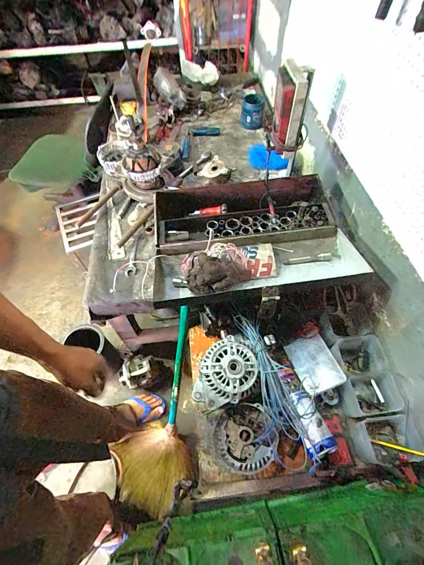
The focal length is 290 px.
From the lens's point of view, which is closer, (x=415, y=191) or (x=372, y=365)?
(x=415, y=191)

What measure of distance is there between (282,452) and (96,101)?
2.701 m

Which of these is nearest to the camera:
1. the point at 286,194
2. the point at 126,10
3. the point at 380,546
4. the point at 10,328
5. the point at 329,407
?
the point at 10,328

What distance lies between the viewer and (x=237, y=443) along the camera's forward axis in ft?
2.159

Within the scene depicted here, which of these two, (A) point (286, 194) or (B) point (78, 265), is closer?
(A) point (286, 194)

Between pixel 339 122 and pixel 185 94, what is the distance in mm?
826

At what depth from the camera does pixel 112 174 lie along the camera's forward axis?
1049mm

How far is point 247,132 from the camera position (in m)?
1.242

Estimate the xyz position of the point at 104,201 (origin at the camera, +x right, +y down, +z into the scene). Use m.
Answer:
(-0.393, -0.296, 1.058)

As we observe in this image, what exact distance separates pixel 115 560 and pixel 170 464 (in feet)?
1.908

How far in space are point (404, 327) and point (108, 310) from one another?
0.746 meters

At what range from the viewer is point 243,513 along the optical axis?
0.626 metres

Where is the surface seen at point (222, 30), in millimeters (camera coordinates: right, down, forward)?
(50, -1234, 1412)

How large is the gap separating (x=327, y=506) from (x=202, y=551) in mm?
276

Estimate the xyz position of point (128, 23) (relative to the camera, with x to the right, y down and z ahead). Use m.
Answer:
(-0.565, -1.752, 1.945)

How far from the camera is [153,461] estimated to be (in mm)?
1082

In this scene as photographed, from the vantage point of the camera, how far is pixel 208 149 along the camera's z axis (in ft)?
3.887

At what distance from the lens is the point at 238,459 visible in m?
0.646

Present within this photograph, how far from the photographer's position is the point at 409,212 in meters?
0.536

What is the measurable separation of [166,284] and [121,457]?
0.793 metres

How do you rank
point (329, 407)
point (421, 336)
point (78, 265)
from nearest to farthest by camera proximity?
1. point (421, 336)
2. point (329, 407)
3. point (78, 265)

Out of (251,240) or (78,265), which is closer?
(251,240)

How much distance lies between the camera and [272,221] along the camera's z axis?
787 mm
